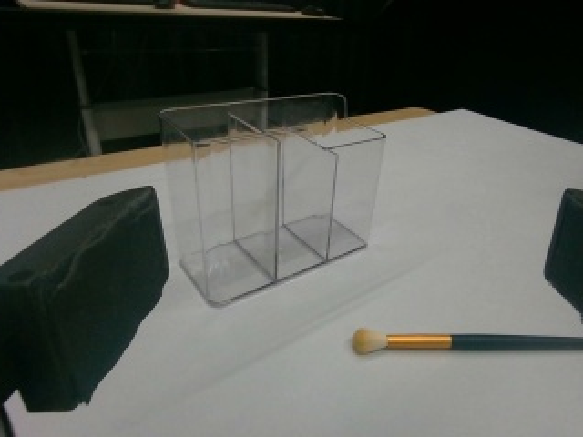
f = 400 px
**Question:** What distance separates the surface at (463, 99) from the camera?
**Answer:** 133.5 cm

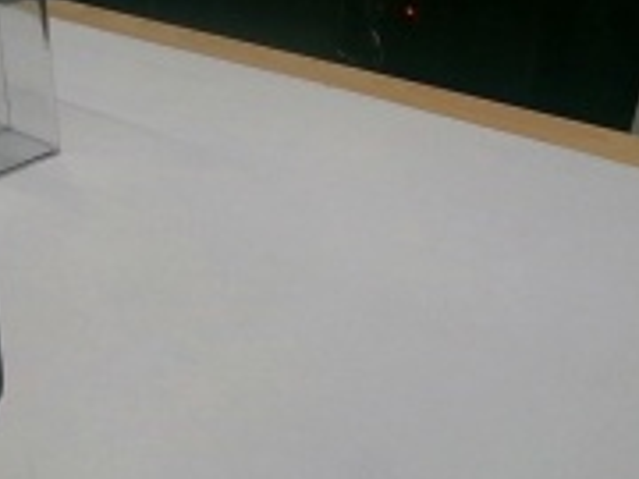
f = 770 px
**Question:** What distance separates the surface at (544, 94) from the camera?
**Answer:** 182.0 cm

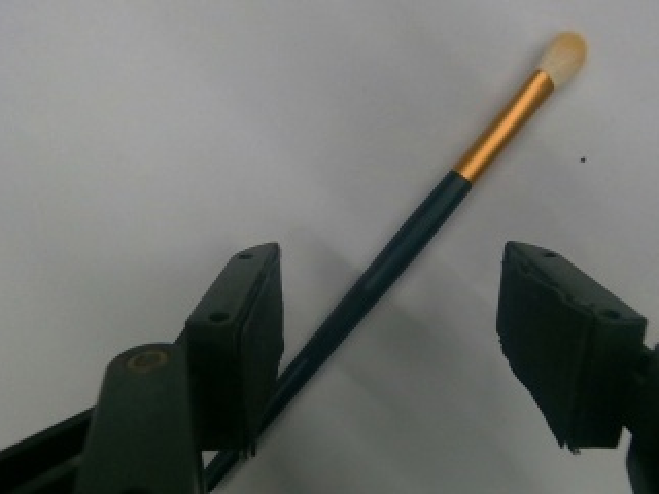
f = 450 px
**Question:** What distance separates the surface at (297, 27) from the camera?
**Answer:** 12.0 cm

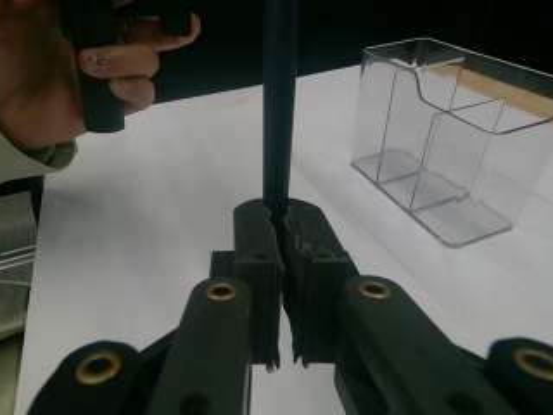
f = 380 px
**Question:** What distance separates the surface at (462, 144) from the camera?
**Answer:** 22.9 cm

